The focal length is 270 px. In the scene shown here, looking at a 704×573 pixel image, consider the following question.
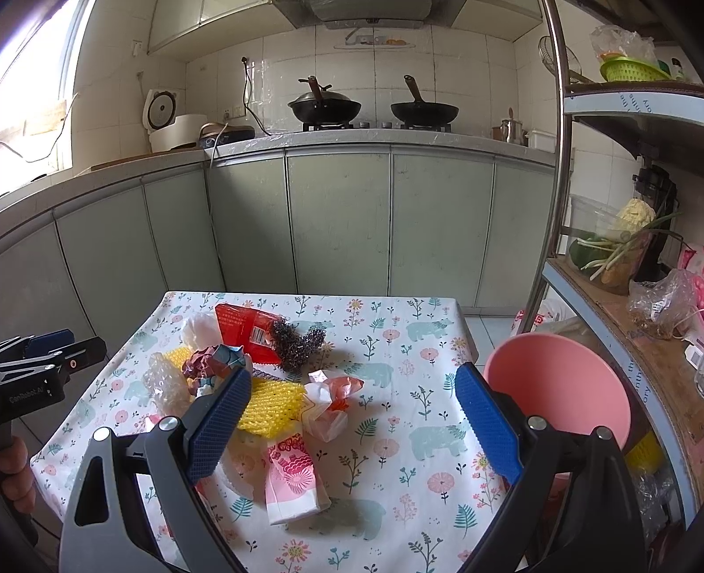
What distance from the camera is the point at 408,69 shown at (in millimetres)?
1113

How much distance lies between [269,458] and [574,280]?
0.579 m

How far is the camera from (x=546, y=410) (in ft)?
1.045

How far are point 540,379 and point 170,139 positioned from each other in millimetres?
1597

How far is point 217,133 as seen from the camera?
95.3 centimetres

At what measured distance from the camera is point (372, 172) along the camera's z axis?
924mm

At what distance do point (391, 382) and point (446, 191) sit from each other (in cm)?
83.3

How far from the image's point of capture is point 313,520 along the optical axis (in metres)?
0.152

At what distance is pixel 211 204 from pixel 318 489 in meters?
1.167

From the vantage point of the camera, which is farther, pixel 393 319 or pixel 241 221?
pixel 241 221

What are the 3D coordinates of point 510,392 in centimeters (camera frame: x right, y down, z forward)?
(23.2, 15.4, 32.8)

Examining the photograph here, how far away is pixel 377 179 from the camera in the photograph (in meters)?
0.931

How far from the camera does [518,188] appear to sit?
857 mm

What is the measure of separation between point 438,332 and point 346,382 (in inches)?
6.32

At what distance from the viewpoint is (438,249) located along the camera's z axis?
1030 millimetres

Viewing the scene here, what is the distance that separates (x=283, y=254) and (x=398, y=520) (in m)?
1.066

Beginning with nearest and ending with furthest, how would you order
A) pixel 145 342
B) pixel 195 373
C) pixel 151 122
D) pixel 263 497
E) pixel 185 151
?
1. pixel 263 497
2. pixel 195 373
3. pixel 145 342
4. pixel 185 151
5. pixel 151 122

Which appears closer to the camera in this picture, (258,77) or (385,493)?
(385,493)

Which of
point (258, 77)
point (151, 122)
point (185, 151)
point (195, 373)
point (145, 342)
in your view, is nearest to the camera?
point (195, 373)

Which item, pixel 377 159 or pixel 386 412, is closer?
pixel 386 412

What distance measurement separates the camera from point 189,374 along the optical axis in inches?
8.77

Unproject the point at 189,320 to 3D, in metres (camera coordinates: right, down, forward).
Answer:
(-0.201, 0.041, 0.292)

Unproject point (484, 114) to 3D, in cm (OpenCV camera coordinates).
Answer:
(73.5, -96.5, 117.1)
